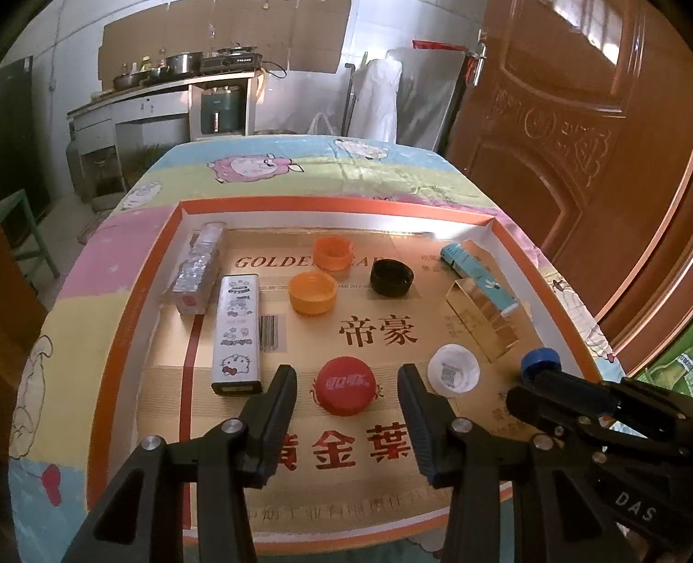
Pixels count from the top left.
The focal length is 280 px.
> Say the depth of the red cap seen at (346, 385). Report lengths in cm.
about 12.9 cm
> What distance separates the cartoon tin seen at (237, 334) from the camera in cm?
about 13.8 cm
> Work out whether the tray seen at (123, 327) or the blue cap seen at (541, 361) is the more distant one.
the blue cap
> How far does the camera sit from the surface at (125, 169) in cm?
about 125.7 cm
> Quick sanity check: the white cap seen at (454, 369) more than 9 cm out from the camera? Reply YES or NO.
YES
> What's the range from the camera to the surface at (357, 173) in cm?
about 35.8 cm
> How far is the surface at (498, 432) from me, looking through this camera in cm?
about 13.1 cm
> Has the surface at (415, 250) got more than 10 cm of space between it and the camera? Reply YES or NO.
YES
